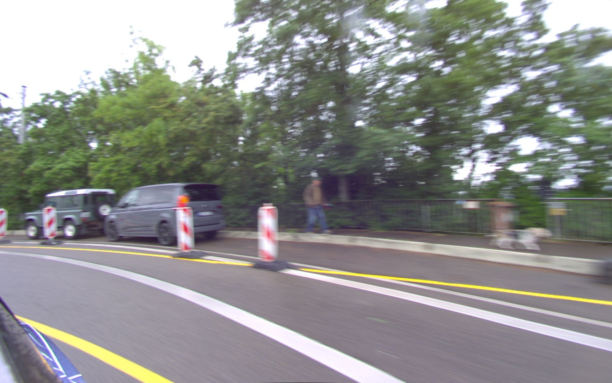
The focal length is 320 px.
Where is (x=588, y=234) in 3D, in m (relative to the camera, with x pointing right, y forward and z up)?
(7.44, 8.22, -1.10)

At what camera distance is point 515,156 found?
10.1 m

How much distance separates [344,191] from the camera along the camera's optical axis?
1205 cm

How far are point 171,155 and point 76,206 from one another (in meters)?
4.22

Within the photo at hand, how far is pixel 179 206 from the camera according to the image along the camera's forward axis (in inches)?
301

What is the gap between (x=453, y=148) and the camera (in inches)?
361

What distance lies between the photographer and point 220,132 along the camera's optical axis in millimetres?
14403

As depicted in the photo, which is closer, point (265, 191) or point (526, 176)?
point (526, 176)

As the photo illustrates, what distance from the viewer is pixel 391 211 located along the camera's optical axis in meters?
10.3

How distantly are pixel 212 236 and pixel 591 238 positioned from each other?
35.3 ft

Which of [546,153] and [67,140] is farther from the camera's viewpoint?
[67,140]

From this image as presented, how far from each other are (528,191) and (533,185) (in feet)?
1.30

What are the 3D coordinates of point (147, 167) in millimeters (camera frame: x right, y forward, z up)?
(-7362, 15218, 1057)

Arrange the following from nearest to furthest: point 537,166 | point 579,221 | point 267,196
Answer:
point 579,221 < point 537,166 < point 267,196

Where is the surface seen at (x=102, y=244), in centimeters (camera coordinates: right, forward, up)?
(-709, 1132, -188)

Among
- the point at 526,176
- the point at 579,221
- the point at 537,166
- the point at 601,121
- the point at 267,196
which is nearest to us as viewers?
the point at 601,121

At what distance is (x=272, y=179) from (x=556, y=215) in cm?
1138

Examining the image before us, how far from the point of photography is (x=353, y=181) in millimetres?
12234

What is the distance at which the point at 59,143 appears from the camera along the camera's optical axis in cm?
1972

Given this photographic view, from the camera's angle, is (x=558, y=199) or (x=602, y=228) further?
(x=558, y=199)

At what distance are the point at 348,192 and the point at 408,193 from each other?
254cm

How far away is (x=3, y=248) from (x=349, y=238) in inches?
488

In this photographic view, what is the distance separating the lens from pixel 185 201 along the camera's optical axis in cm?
774
